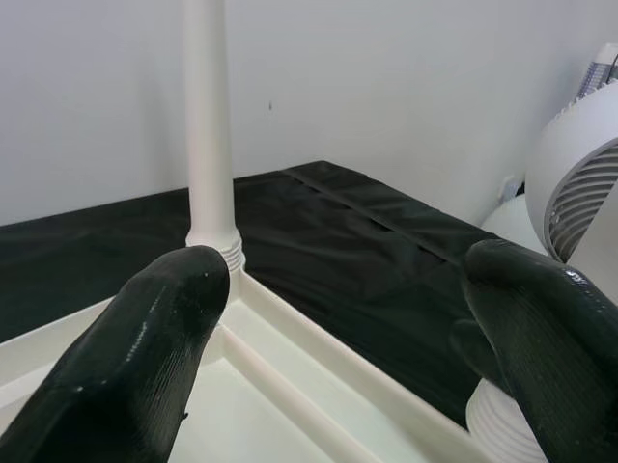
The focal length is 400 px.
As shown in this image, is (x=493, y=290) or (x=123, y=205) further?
(x=123, y=205)

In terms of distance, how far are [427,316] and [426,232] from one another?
18.3cm

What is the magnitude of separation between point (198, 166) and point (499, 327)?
251 millimetres

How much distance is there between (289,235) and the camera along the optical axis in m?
0.490

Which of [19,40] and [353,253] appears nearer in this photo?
[19,40]

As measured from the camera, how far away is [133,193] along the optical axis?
1.478 feet

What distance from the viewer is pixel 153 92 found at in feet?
1.404

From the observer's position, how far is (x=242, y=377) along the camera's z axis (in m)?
0.285

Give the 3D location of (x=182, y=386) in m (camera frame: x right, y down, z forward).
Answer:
(-0.026, 0.030, 0.075)

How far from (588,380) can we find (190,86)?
277 mm

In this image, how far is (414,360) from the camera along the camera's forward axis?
330 millimetres

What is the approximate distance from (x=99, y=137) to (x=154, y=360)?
420mm

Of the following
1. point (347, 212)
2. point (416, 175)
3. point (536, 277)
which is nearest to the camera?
point (536, 277)

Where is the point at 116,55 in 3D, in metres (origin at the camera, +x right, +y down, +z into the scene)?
(-0.205, -0.179, 0.392)

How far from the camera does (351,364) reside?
0.912 ft

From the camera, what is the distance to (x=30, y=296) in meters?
0.332

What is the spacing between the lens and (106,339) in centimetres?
5.9
